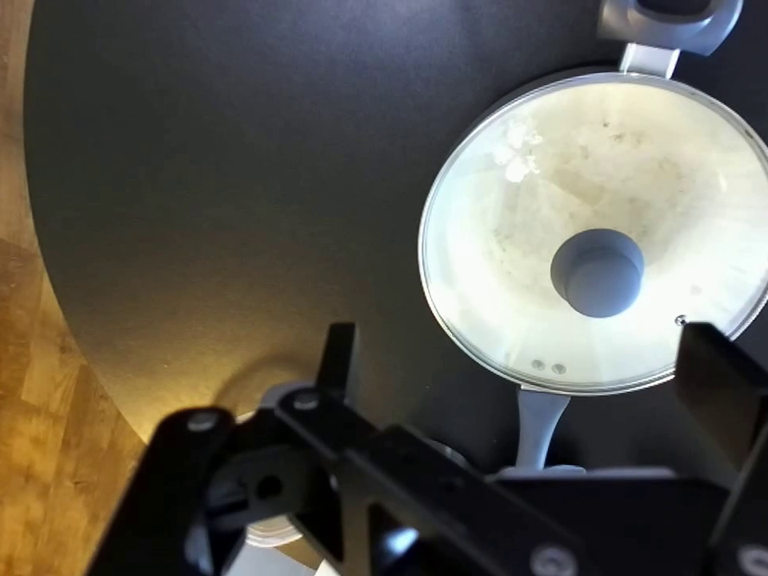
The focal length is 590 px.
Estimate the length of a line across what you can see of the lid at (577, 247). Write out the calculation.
Actual span ≈ 26.8 cm
Edge pixels: (446, 329), (755, 136)
Span in pixels = √((755 − 446)² + (329 − 136)²) = 364 px
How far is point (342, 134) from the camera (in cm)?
50.0
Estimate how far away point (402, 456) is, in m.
0.092
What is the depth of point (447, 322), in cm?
50.6
